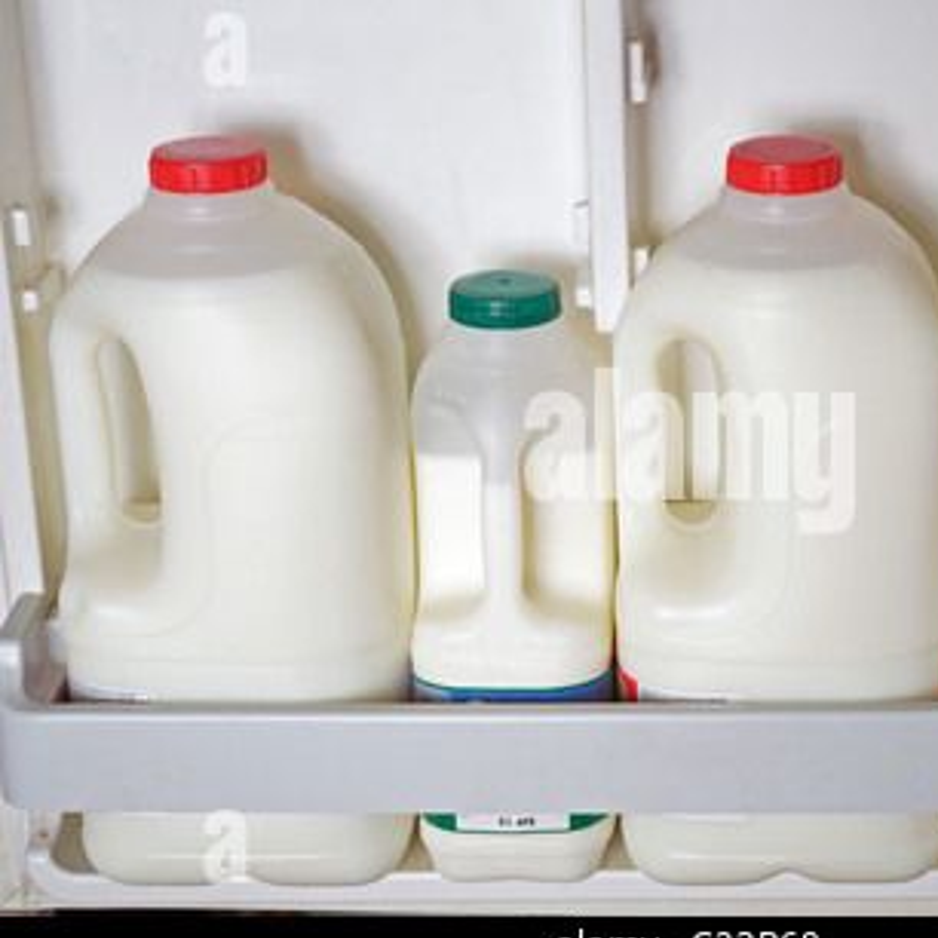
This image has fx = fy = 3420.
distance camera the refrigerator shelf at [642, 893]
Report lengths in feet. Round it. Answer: 4 feet
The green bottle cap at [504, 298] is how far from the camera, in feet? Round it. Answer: 4 feet
